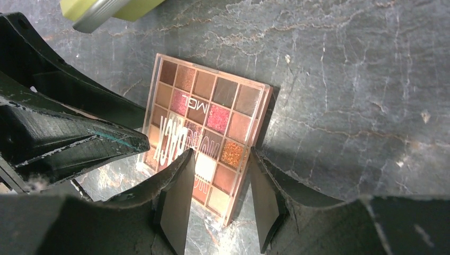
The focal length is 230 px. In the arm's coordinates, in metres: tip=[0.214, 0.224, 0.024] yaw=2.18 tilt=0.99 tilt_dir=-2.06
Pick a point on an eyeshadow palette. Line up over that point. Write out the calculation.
Eyeshadow palette: at (207, 104)
Where the gripper would land: (229, 152)
Offset right in the image ≈ -0.019 m
Offset up in the image ≈ 0.033 m
Image right, in the arm's axes = (cos(yaw), sin(yaw)) = (cos(2.18), sin(2.18)) = (-0.572, 0.820)
Image up, in the arm's axes = (-sin(yaw), cos(yaw)) = (-0.820, -0.572)
Move = offset right × image right + offset up × image up = -0.019 × (-0.572, 0.820) + 0.033 × (-0.820, -0.572) = (-0.016, -0.034) m
New position = tip + move = (0.214, 0.224) + (-0.016, -0.034) = (0.198, 0.190) m
Length of the move = √((-0.016)² + (-0.034)²) = 0.038 m
Lined up before moving (within 0.02 m)? 0.038 ≥ 0.02, so no
